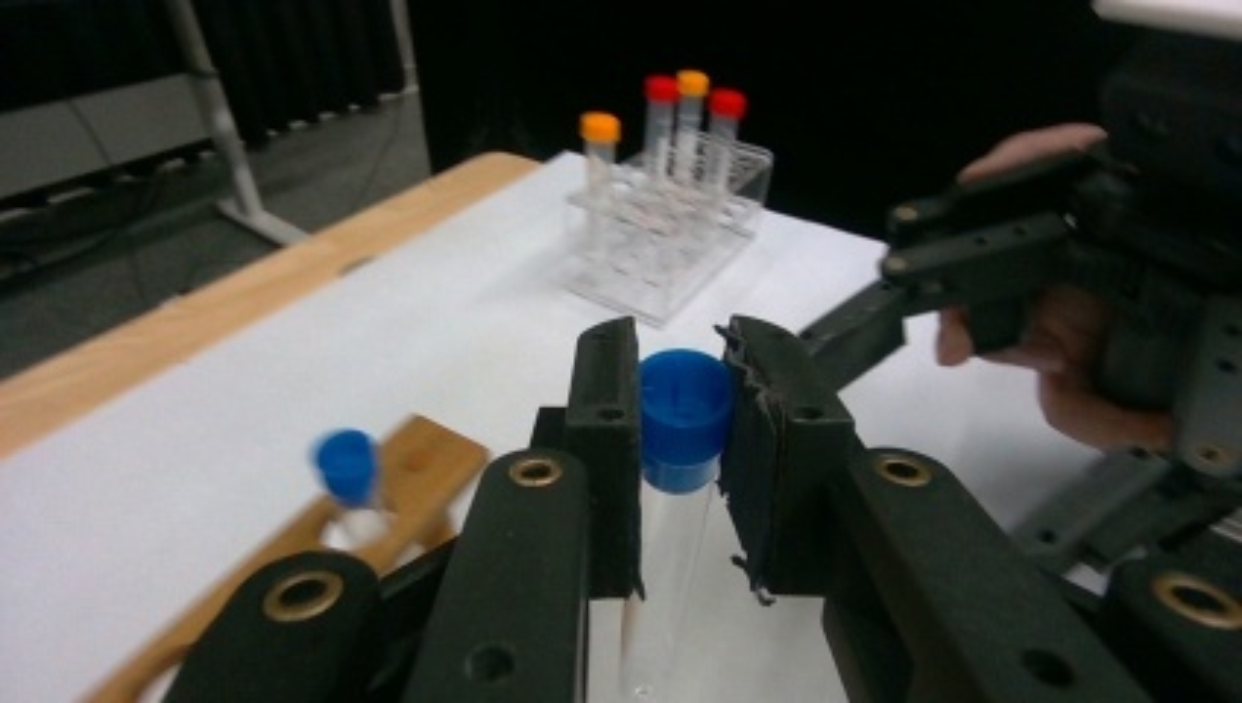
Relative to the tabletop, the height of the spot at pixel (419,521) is 0.084 m.
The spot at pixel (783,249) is 0.000 m above the tabletop.
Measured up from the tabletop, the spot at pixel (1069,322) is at 0.141 m.
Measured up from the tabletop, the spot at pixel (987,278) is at 0.162 m.
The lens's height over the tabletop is 0.256 m.
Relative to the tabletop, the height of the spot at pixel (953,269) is 0.164 m.
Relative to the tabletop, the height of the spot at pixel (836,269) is 0.000 m.
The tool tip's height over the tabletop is 0.180 m.
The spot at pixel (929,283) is 0.159 m above the tabletop.
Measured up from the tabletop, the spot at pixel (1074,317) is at 0.144 m.
